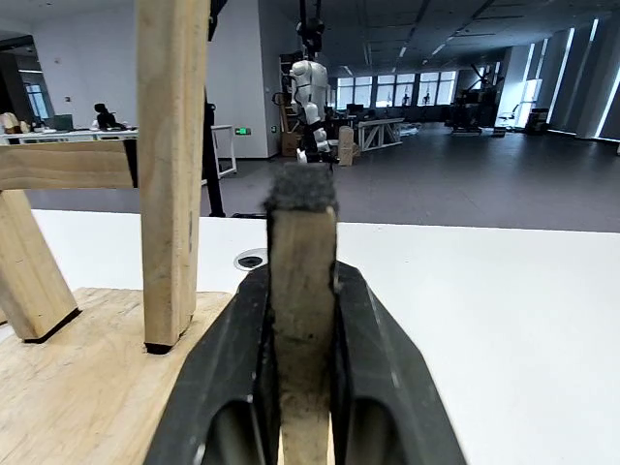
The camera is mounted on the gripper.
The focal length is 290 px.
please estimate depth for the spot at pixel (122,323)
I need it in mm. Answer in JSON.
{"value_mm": 191}
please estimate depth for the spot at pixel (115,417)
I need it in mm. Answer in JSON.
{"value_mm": 137}
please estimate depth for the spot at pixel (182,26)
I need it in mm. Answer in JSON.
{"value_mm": 118}
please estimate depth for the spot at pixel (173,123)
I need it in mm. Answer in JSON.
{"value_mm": 130}
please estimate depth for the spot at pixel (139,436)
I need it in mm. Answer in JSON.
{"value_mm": 129}
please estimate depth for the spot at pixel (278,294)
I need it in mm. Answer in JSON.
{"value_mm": 61}
